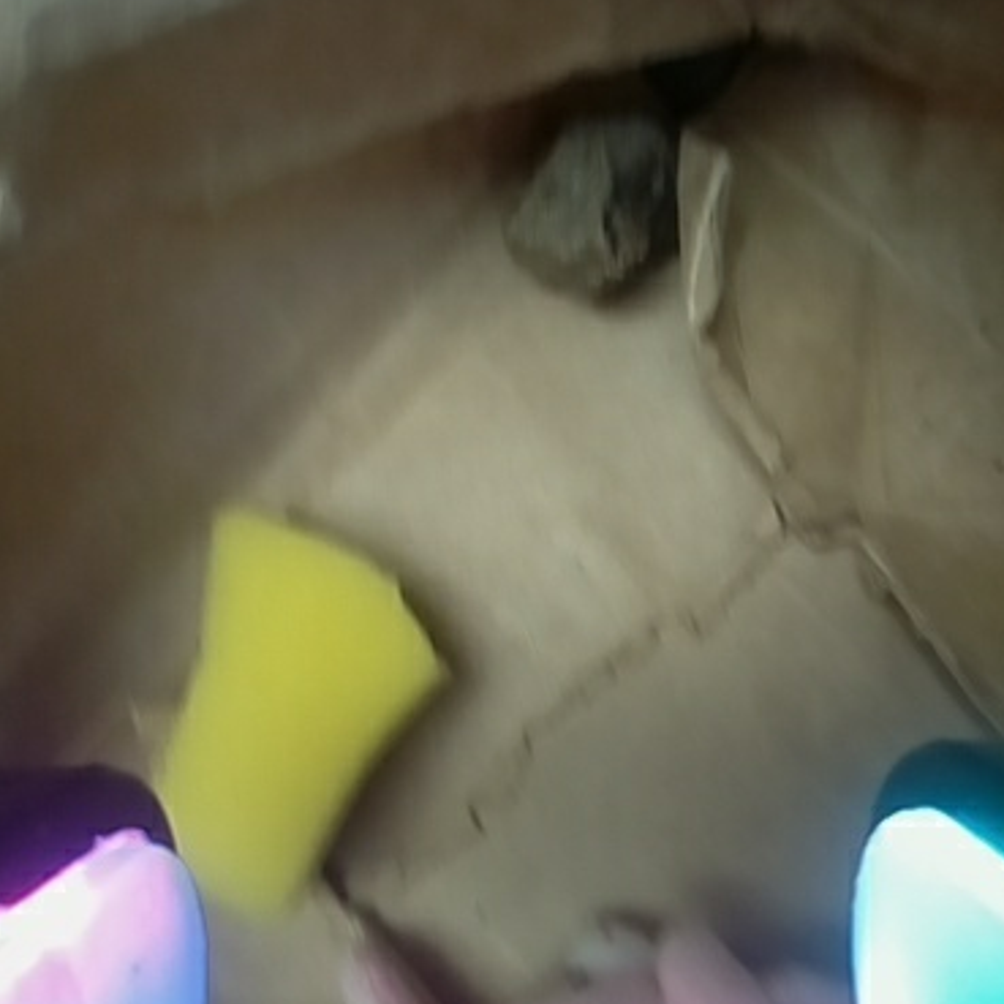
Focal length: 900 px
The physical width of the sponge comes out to 0.031 metres.
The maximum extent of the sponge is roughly 0.055 metres.
